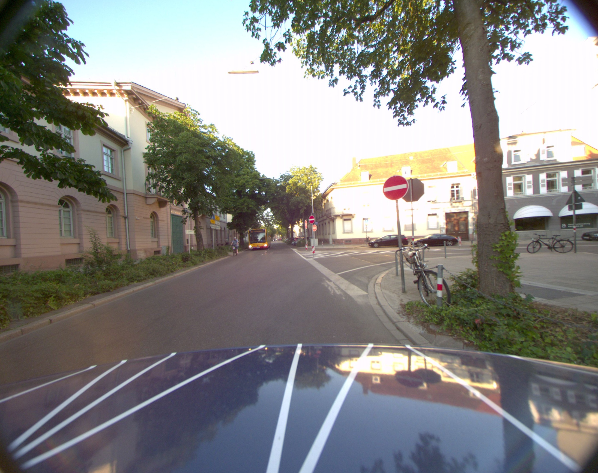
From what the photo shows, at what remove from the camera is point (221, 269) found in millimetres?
12013

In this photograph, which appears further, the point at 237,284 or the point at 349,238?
the point at 349,238

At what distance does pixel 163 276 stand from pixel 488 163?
37.4 feet

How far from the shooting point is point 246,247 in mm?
32934

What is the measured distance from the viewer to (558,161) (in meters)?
23.4

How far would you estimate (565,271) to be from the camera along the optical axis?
6.31m

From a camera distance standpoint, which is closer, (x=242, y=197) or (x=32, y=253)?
(x=32, y=253)

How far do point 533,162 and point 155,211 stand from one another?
4067 centimetres

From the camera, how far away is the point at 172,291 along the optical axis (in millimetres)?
7324

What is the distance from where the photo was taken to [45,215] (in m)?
10.7

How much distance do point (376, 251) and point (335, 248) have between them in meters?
8.25

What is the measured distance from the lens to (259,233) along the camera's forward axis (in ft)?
95.4

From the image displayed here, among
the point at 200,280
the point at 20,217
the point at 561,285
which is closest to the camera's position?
the point at 561,285

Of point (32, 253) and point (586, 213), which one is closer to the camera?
point (32, 253)

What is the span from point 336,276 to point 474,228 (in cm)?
2659

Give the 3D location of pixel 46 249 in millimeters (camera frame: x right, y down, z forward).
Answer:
(-12931, 517, 10697)

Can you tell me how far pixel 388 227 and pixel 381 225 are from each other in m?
1.05

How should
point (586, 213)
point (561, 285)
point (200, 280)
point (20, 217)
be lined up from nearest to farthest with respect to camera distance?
point (561, 285) < point (200, 280) < point (20, 217) < point (586, 213)

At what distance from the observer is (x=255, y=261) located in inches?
598

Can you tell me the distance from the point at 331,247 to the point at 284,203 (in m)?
10.6

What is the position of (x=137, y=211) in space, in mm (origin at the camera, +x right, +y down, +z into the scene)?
(-13057, -2170, 16894)

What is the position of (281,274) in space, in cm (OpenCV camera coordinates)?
(-85, 158, 934)

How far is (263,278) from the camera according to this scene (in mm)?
8671
